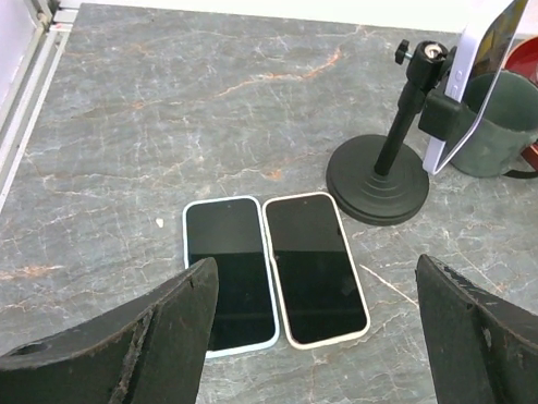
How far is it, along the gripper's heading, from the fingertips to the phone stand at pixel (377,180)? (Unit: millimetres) 232 mm
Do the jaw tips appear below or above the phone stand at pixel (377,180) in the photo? below
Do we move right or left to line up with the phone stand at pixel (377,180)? right
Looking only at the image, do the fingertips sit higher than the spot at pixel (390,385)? yes
